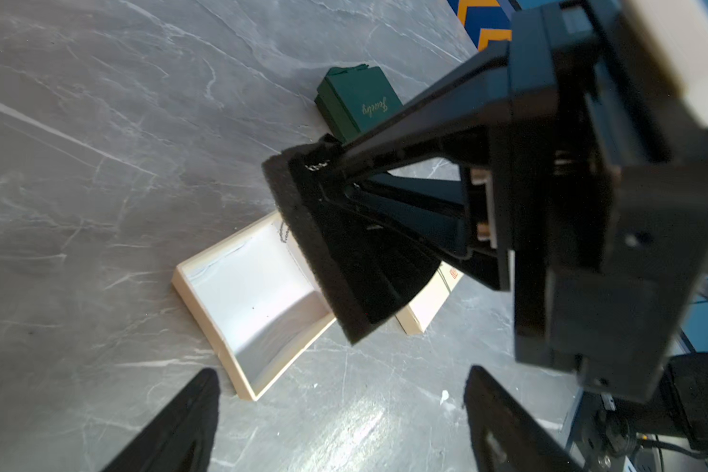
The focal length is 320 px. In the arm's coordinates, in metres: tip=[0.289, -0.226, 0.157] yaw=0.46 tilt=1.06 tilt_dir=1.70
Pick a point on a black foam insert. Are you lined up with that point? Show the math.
Black foam insert: pixel (317, 258)
Spot straight below the gripper: (238, 387)
Offset right in the picture ≈ -0.003 m
Offset up in the picture ≈ 0.041 m
Picture right, in the arm's axes = (cos(yaw), sin(yaw)) = (cos(0.46), sin(0.46)) = (0.896, 0.444)
Picture up, in the arm's axes = (-sin(yaw), cos(yaw)) = (-0.444, 0.896)
Move = offset right × picture right + offset up × picture up = -0.003 × (0.896, 0.444) + 0.041 × (-0.444, 0.896) = (-0.021, 0.035) m
New position = tip + move = (0.289, -0.226) + (-0.021, 0.035) = (0.268, -0.191) m
Length of the move = √((-0.021)² + 0.035²) = 0.041 m
Lined up (within 0.02 m)? 0.041 ≥ 0.02, so no
